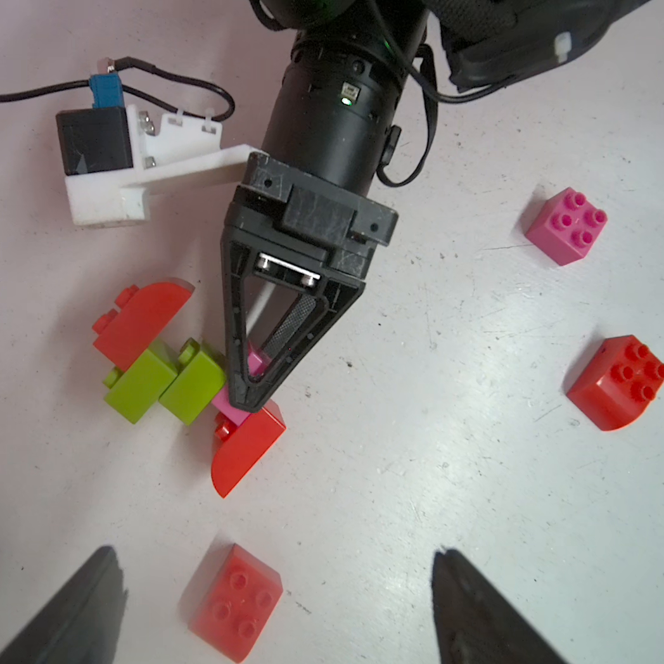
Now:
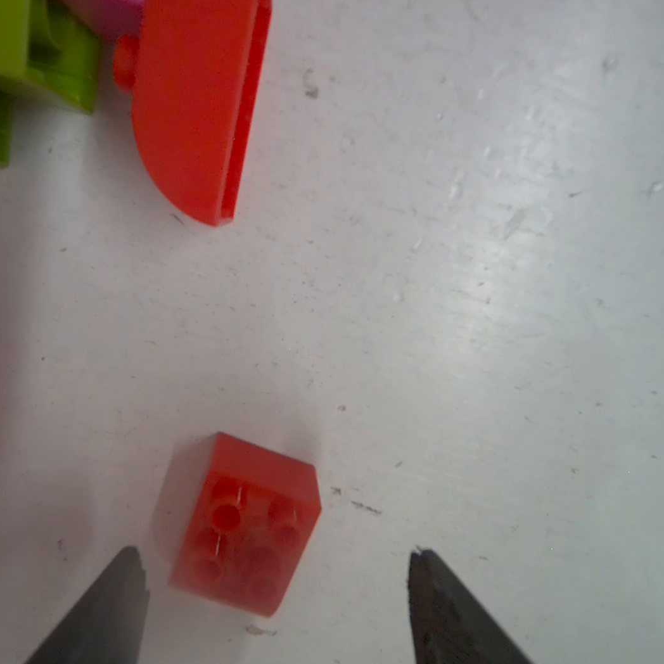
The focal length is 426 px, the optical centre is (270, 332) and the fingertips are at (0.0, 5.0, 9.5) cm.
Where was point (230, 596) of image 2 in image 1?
[221, 644]
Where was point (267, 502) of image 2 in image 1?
[256, 581]
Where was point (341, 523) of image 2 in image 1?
[288, 614]
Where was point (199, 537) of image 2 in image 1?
[212, 601]
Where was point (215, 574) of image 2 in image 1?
[216, 628]
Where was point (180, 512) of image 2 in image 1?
[198, 591]
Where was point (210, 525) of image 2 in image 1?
[222, 591]
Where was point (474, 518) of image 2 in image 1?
[360, 627]
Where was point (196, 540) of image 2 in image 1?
[210, 603]
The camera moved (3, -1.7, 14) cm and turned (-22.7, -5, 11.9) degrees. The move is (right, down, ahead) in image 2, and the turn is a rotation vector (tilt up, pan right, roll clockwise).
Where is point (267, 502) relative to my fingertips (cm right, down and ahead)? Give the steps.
In image 1: (256, 581)
Lens distortion: small, but non-square pixels can throw off triangulation
Depth by eye ≈ 11.1 cm
Right of the camera ≈ -0.1 cm
Down from the camera ≈ 4.1 cm
From the fingertips = (right, down, depth) - fingertips = (-0.1, 4.1, 11.1) - (0.0, 5.0, 9.5) = (-0.1, -0.9, 1.6) cm
Between the fingers? no
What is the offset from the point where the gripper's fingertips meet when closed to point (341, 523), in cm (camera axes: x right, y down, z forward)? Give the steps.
In image 1: (288, 614)
Lens distortion: small, but non-square pixels can throw off triangulation
Depth by eye ≈ 13.4 cm
Right of the camera ≈ 2.2 cm
Down from the camera ≈ 5.6 cm
From the fingertips = (right, down, depth) - fingertips = (2.2, 5.6, 13.4) - (0.0, 5.0, 9.5) = (2.2, 0.6, 3.9) cm
Between the fingers? no
